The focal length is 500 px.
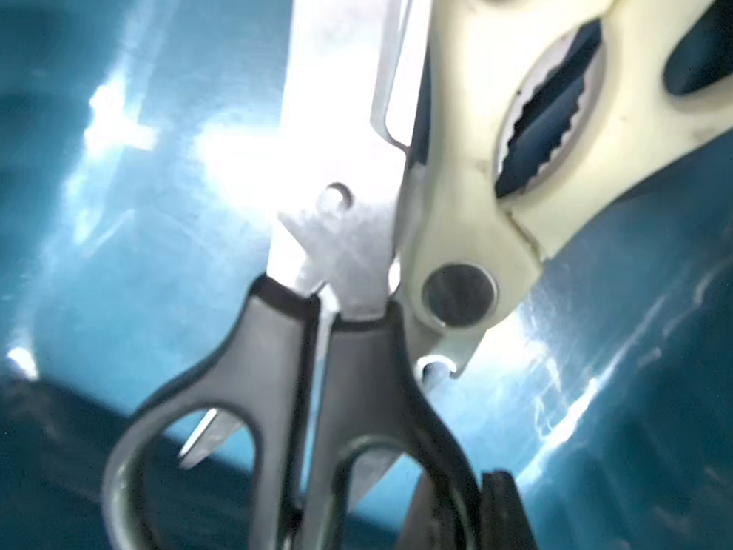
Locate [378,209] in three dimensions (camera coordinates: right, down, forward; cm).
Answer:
(0.2, -0.9, 7.3)

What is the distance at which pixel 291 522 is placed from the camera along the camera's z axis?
3.88 inches

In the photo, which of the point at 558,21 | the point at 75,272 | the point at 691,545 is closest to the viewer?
the point at 558,21

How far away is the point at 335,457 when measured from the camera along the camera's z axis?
0.292 ft

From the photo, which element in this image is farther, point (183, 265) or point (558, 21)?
point (183, 265)

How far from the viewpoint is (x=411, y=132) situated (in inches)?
2.71

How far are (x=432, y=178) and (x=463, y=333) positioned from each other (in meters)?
0.03

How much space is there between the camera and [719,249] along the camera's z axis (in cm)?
10.6

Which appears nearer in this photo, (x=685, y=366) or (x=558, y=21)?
(x=558, y=21)

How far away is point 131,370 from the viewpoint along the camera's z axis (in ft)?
0.43

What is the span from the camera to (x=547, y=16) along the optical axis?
67 millimetres

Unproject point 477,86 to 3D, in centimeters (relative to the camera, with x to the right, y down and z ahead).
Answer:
(1.8, -2.7, 7.3)

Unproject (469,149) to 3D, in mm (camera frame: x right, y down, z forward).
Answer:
(17, -19, 78)

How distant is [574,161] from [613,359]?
0.212 feet

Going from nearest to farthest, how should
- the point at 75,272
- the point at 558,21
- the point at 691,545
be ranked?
the point at 558,21, the point at 691,545, the point at 75,272

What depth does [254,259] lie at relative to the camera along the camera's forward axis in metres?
0.12

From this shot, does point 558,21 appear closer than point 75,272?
Yes

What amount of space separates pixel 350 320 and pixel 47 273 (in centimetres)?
7.4

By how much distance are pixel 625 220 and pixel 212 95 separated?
0.299 feet

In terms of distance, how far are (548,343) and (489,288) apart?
42 millimetres

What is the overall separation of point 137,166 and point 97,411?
0.06 metres

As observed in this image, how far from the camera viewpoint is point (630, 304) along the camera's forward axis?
0.11 metres

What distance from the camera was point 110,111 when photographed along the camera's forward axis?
0.10 metres
